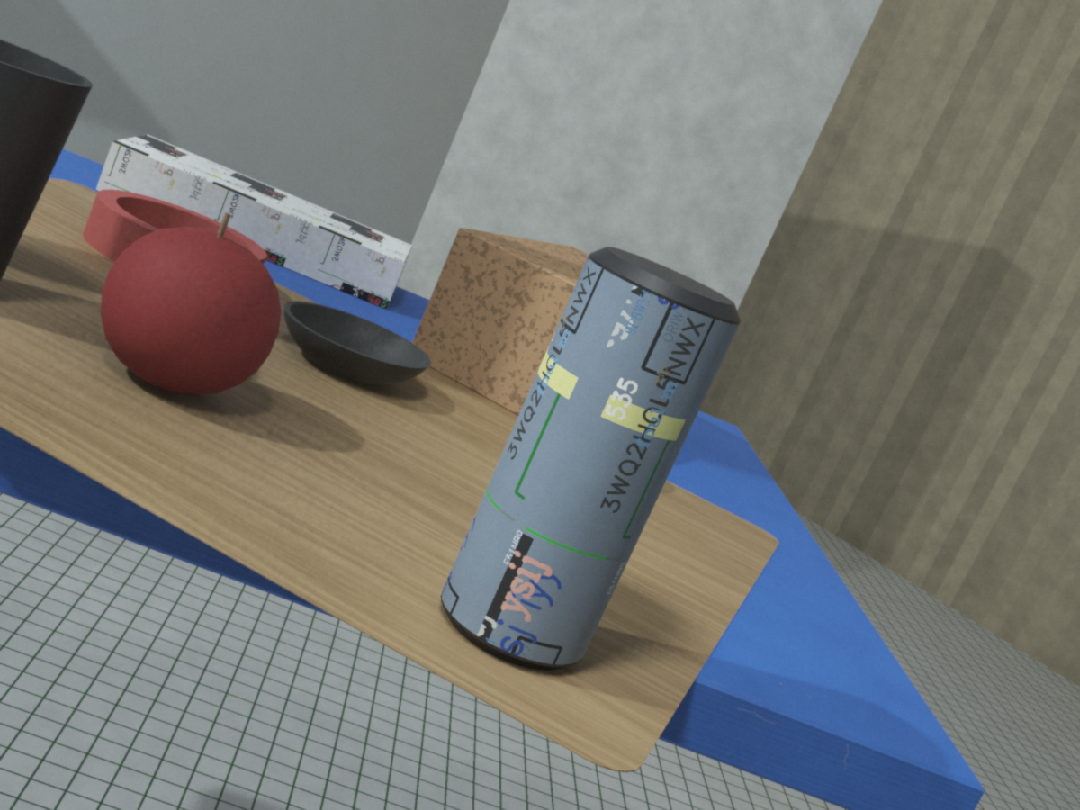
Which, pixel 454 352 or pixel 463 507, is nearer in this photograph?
pixel 463 507

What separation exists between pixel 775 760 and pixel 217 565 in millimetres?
220

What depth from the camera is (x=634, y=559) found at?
58.3 cm

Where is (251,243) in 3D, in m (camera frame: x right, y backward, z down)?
(-0.168, -0.762, -0.094)

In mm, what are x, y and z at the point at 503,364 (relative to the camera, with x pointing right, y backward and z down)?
(-21, -743, -23)

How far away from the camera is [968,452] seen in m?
3.940

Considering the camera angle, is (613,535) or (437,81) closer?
(613,535)

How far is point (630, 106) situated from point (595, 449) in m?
2.148

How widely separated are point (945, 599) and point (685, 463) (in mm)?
3383

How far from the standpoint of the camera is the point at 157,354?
1.665 ft

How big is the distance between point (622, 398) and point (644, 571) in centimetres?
18.9

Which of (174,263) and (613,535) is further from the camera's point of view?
(174,263)

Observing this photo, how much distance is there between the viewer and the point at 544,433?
0.412 m

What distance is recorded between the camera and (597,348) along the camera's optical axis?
1.319 ft

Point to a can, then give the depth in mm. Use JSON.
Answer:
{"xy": [587, 459], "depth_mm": 406}

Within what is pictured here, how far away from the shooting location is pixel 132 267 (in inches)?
20.04

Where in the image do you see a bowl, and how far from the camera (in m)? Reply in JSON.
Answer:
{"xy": [355, 339], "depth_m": 0.710}

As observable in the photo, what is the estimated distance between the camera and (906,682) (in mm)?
580

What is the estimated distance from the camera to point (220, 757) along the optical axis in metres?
1.643
